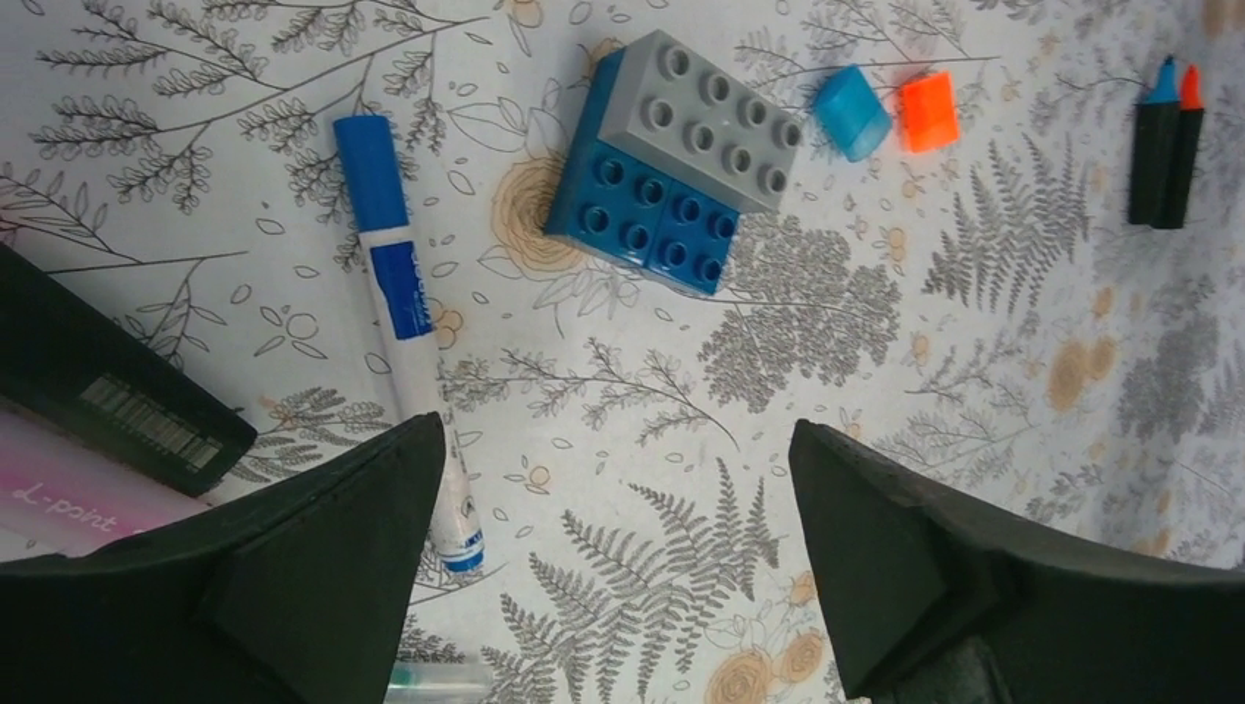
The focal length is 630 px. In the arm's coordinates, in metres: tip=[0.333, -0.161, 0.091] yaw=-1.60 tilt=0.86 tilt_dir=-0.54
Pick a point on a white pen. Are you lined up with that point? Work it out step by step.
White pen: at (400, 314)
Spot straight below the gripper: (505, 382)
Offset right in the image ≈ -0.037 m
Offset up in the image ≈ 0.026 m
Image right, in the arm's axes = (cos(yaw), sin(yaw)) = (cos(-1.60), sin(-1.60)) = (-0.029, -1.000)
Image up, in the arm's axes = (-sin(yaw), cos(yaw)) = (1.000, -0.029)
Move = offset right × image right + offset up × image up = -0.037 × (-0.029, -1.000) + 0.026 × (1.000, -0.029) = (0.027, 0.036) m
Target = tip + move = (0.333, -0.161) + (0.027, 0.036) = (0.360, -0.125) m
Distance to move = √(0.027² + 0.036²) = 0.045 m
Lined up (within 0.02 m)? 0.045 ≥ 0.02, so no
